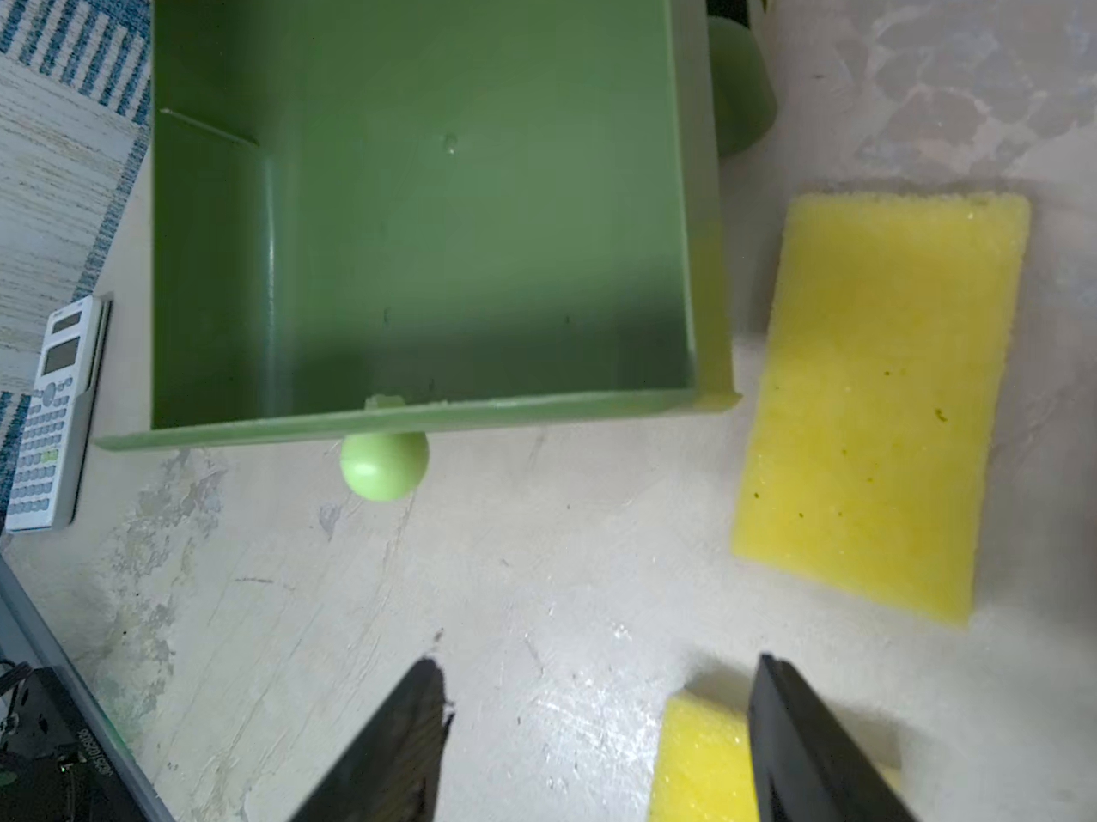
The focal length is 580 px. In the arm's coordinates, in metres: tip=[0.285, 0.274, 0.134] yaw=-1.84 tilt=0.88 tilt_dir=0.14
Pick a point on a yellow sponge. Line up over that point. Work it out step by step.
Yellow sponge: pixel (860, 505)
Spot straight below the gripper: (758, 645)
Gap right in the image ≈ 0.039 m
Gap up in the image ≈ 0.039 m
Image right, in the arm's axes = (cos(yaw), sin(yaw)) = (cos(-1.84), sin(-1.84)) = (-0.266, -0.964)
Image up, in the arm's axes = (-sin(yaw), cos(yaw)) = (0.964, -0.266)
Move = gap right × image right + gap up × image up = 0.039 × (-0.266, -0.964) + 0.039 × (0.964, -0.266) = (0.027, -0.048) m
New position = tip + move = (0.285, 0.274) + (0.027, -0.048) = (0.312, 0.226) m
Distance to move = √(0.027² + (-0.048)²) = 0.055 m
Lined up already (within 0.02 m)? 0.055 ≥ 0.02, so no
